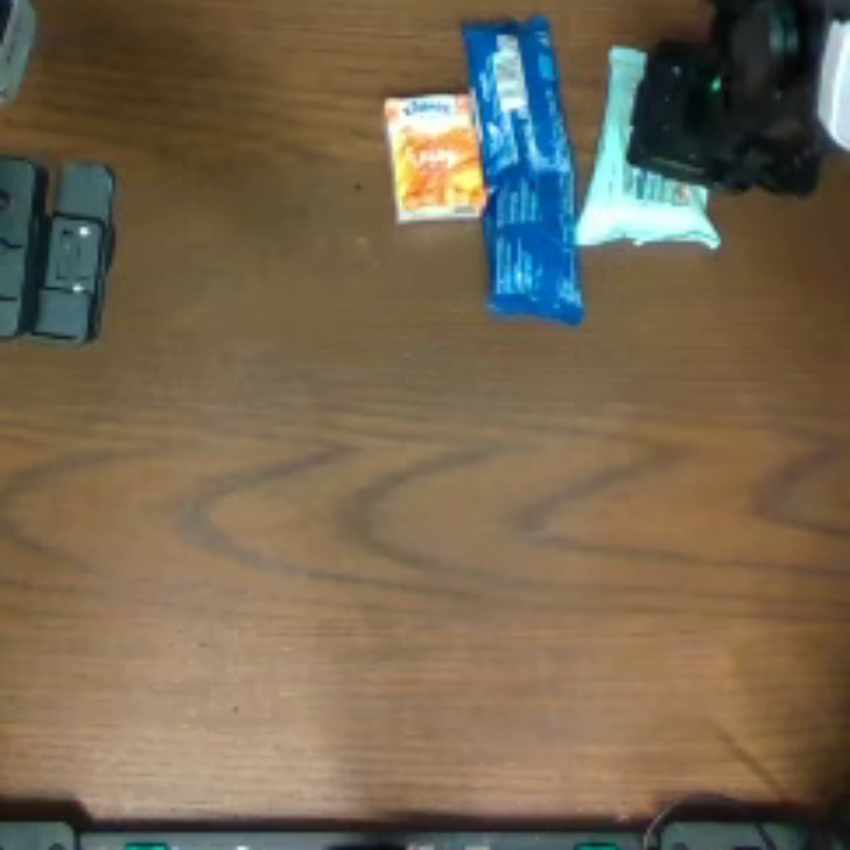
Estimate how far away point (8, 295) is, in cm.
56.3
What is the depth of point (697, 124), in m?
0.843
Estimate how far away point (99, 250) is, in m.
0.577
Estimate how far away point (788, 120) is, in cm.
76.5
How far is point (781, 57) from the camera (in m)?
0.690
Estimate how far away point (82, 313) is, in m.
0.578
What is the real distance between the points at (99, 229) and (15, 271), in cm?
3.5
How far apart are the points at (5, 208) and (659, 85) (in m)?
0.422
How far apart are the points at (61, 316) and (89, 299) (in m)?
0.013
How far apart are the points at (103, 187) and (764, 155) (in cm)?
39.3
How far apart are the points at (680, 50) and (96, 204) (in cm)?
40.3
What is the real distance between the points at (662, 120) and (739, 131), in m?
0.053
